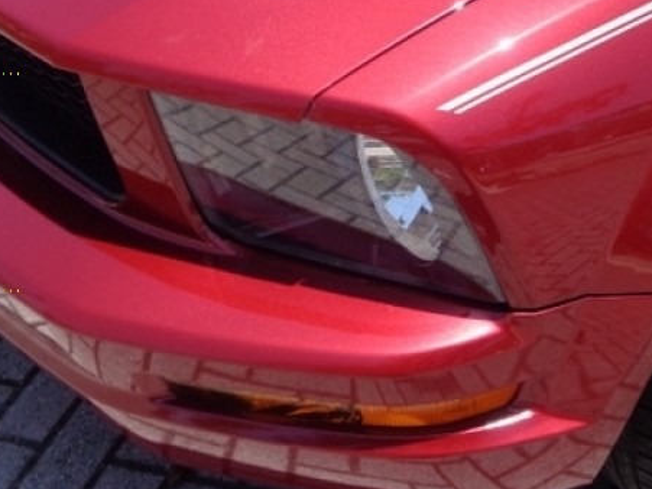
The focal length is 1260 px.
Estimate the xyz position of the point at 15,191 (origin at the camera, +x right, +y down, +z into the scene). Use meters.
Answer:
(-0.45, -0.08, 1.90)

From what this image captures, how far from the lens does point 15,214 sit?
1.85 metres

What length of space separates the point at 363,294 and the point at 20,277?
1.62ft

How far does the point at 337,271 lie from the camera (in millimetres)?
1631

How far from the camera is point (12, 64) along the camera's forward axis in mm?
2000

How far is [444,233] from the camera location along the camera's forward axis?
5.04ft

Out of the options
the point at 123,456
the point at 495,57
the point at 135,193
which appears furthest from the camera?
the point at 123,456

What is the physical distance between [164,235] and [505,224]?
0.50 metres

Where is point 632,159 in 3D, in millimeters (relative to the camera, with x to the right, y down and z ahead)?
(371, -101, 1502)

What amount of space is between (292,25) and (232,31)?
3.0 inches

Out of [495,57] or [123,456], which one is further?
[123,456]

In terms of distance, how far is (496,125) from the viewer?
4.72ft

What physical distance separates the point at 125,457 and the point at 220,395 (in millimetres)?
773

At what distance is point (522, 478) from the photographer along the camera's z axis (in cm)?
171

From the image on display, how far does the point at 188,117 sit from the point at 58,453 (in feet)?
3.40

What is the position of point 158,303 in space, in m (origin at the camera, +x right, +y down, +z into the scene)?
(-0.21, 0.07, 1.66)

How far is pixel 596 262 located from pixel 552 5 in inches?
12.7

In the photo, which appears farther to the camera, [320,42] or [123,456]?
[123,456]

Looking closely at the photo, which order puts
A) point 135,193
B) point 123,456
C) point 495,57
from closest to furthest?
1. point 495,57
2. point 135,193
3. point 123,456

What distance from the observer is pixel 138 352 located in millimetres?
1674

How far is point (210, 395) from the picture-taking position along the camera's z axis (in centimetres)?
172

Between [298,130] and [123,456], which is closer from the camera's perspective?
[298,130]

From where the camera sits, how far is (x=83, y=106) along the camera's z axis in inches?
72.5
